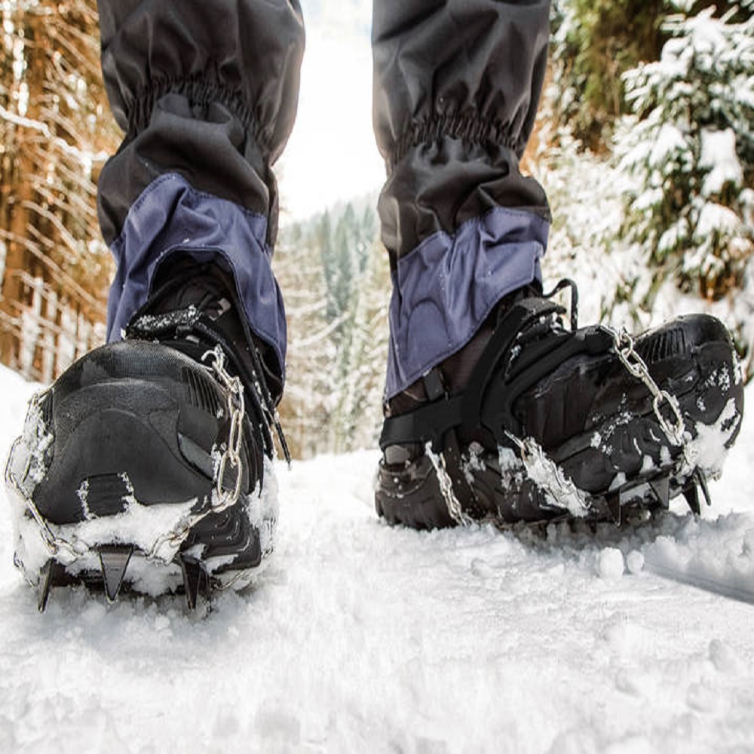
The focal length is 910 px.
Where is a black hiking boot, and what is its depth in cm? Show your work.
Location: (559, 422)
Opposite edges: (381, 461), (740, 386)
Size in pixels = √((740 − 381)² + (461 − 386)²) = 367 px
Real size ≈ 24.6 cm
Distance = focal length × real size / size in pixels = 910 × 24.6 / 367 = 61.0 cm
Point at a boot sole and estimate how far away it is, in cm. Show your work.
Location: (592, 457)
Opposite edges: (378, 514), (743, 409)
Size in pixels = √((743 − 378)² + (514 − 409)²) = 380 px
Real size ≈ 24.7 cm
Distance = focal length × real size / size in pixels = 910 × 24.7 / 380 = 59.1 cm
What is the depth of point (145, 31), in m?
0.656
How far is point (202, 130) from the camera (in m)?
0.648
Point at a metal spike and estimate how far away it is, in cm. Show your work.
Location: (114, 567)
Opposite edges: (109, 602), (117, 544)
Size in pixels = √((117 − 109)² + (602 − 544)²) = 59 px
Real size ≈ 2.9 cm
Distance = focal length × real size / size in pixels = 910 × 2.9 / 59 = 44.7 cm
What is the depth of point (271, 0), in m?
0.699
